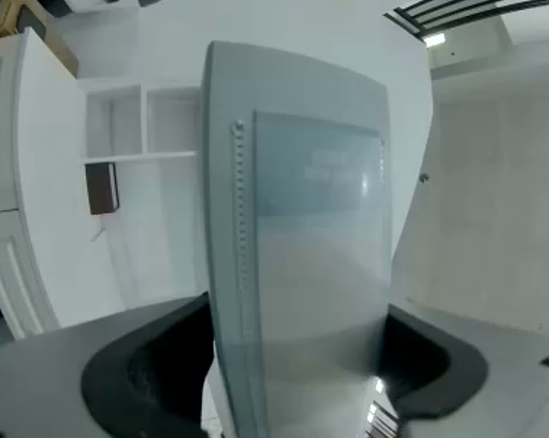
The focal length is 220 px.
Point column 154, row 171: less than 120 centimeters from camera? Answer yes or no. yes
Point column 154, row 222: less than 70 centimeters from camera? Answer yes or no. no
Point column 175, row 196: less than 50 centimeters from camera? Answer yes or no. no
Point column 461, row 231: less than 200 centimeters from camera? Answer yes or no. no
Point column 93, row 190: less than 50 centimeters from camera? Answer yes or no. no
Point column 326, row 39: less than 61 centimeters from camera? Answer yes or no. no
